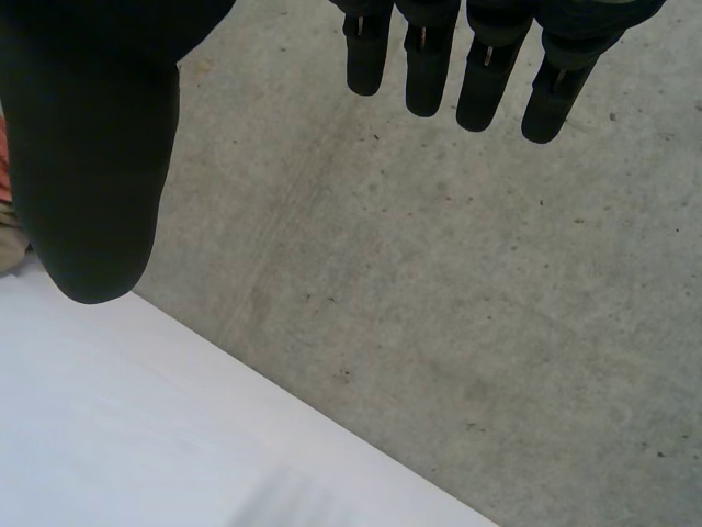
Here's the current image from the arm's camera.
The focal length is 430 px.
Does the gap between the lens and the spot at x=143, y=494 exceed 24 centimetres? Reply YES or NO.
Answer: YES
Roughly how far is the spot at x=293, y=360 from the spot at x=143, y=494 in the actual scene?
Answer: About 35.1 centimetres
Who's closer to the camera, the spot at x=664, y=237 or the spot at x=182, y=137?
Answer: The spot at x=664, y=237
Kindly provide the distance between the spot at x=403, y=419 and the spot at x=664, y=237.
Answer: About 45.3 centimetres
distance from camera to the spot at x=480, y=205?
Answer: About 64.1 centimetres
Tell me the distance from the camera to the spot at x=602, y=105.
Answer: About 60.7 centimetres
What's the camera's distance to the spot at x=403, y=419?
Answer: About 66.3 centimetres
